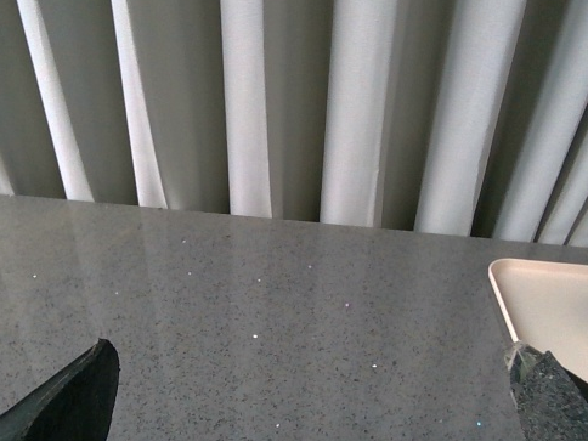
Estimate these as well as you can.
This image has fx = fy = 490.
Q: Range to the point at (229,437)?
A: I'd estimate 0.359m.
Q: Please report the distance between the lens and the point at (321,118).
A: About 0.662m from the camera.
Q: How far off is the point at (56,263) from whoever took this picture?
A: About 0.573m from the camera.
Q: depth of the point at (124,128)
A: The point at (124,128) sits about 0.689m away.
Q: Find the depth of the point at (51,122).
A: The camera is 0.652m from the point at (51,122).
